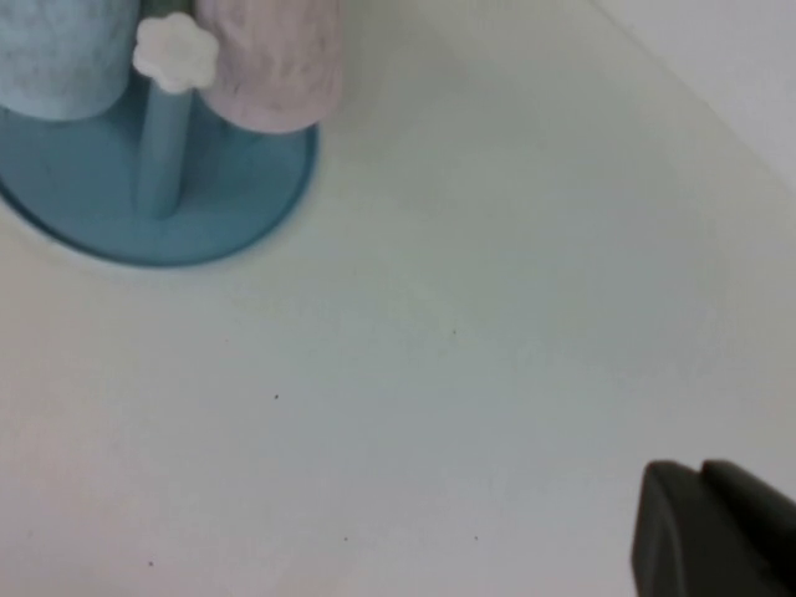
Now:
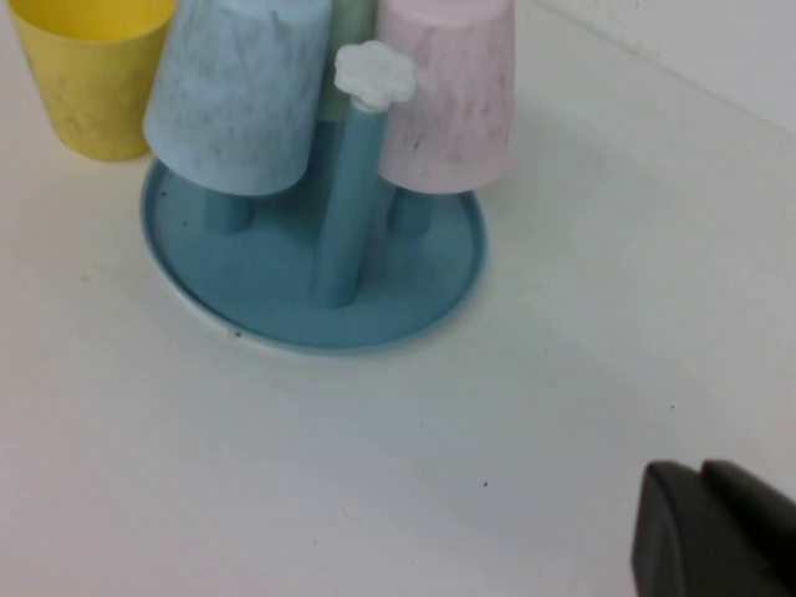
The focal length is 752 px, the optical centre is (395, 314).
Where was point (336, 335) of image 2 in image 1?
[155, 247]
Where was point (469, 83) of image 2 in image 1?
[286, 47]
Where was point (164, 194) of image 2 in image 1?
out of view
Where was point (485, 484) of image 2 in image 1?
[276, 396]
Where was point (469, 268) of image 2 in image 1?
[297, 183]
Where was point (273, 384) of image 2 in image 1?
[88, 294]
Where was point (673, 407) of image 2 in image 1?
[456, 332]
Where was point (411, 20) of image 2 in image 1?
out of view
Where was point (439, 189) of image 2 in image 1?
[259, 130]
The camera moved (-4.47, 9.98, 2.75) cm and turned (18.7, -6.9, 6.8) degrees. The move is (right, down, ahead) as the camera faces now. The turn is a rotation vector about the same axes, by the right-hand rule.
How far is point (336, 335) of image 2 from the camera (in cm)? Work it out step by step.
Match in image 1: (155, 247)
Lens distortion: small
Without the rotation = (155, 247) rotated by (-18.7, 6.9, -6.8) degrees = (255, 518)
Parallax in y = 518 - 335 = 183 px
Pixels from centre = 518 - 314 = 204 px
Depth = (focal length · move down - pixels from centre · move ahead) / parallax = (752 · 9.98 - 204 · 2.75) / 183 = (7504.96 - 561) / 183 = 6943.96 / 183 = 37.9 cm
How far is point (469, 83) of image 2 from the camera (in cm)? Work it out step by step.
Match in image 1: (286, 47)
Lens distortion: small
Without the rotation = (286, 47) rotated by (-18.7, 6.9, -6.8) degrees = (367, 312)
Parallax in y = 312 - 83 = 229 px
Pixels from centre = 312 - 314 = -2 px
Depth = (focal length · move down - pixels from centre · move ahead) / parallax = (752 · 9.98 - (-2) · 2.75) / 229 = (7504.96 - (-5.5)) / 229 = 7510.46 / 229 = 32.8 cm
